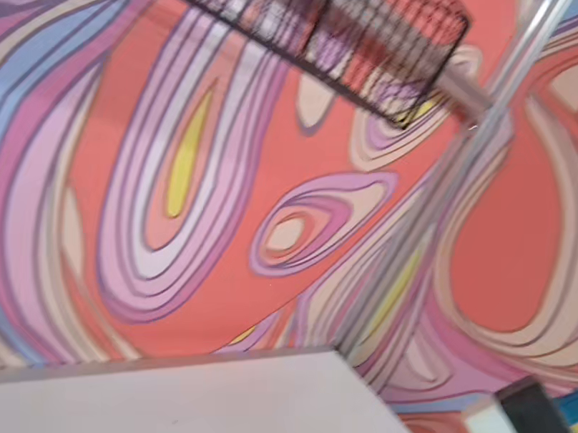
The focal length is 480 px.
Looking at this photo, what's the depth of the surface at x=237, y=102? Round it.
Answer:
The camera sees the surface at x=237, y=102 at a depth of 53 centimeters.
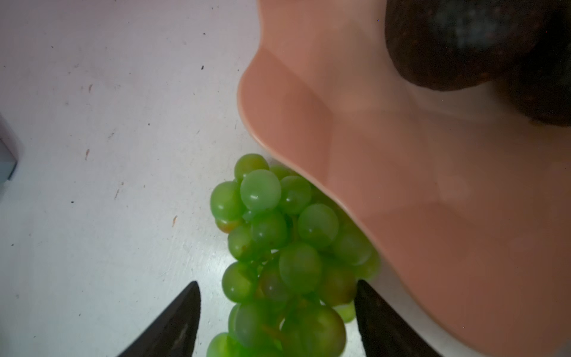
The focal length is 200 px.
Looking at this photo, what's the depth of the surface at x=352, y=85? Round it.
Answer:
The camera sees the surface at x=352, y=85 at a depth of 12 centimeters.
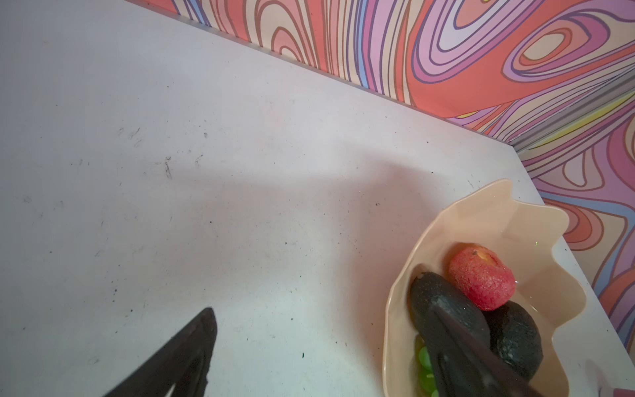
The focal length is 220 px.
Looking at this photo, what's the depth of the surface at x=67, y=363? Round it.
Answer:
The camera sees the surface at x=67, y=363 at a depth of 14 centimeters.
